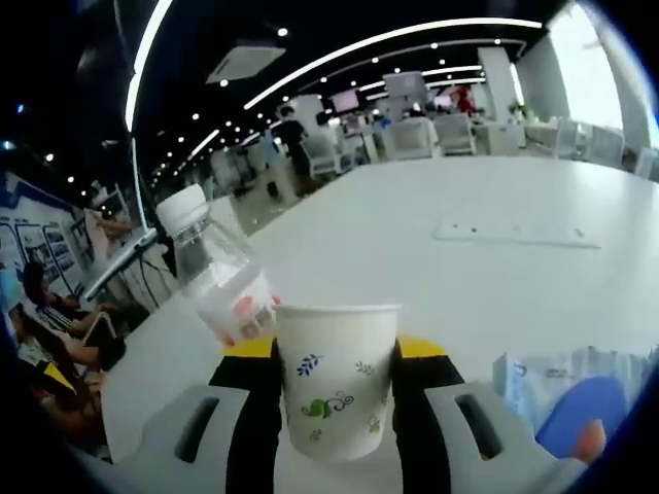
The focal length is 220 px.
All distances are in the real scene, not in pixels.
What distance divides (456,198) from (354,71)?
17.330 feet

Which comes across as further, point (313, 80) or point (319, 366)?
point (313, 80)

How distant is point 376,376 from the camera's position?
8.1 centimetres

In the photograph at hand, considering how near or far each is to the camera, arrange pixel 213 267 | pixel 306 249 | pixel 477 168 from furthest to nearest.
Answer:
pixel 477 168, pixel 306 249, pixel 213 267

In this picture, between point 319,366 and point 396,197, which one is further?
point 396,197

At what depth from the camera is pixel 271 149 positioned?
3724mm

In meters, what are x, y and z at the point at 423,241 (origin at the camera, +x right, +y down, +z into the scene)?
(0.132, -0.002, 0.305)

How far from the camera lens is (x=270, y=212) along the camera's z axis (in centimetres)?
379.7

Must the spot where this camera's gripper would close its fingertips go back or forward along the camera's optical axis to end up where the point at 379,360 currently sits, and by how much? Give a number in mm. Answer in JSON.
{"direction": "back", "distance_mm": 46}

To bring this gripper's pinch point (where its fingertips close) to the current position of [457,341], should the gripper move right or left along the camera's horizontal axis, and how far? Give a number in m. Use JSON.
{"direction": "right", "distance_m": 0.096}

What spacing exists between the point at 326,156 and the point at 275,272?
8.473 feet

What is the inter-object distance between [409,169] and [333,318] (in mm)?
740

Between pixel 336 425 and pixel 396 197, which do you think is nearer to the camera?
pixel 336 425

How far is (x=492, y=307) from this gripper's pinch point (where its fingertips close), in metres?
0.149

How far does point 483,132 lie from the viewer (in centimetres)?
197.0

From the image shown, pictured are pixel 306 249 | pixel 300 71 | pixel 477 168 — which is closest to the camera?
pixel 306 249

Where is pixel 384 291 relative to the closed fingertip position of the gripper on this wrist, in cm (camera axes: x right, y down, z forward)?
(4.6, 0.1, 11.5)

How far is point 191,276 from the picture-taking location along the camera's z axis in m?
0.108

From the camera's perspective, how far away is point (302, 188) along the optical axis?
3.688m

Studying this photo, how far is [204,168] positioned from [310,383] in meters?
5.069

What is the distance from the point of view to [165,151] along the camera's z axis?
3.388 meters

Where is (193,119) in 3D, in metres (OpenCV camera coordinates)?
(-2.990, -2.605, 3.379)

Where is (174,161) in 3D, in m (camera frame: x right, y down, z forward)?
(-3.457, -1.770, 3.568)

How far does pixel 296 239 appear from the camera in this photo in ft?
1.475

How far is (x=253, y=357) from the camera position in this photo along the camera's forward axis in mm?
77

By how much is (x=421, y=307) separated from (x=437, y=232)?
155 millimetres

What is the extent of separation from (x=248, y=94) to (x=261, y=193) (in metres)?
2.249
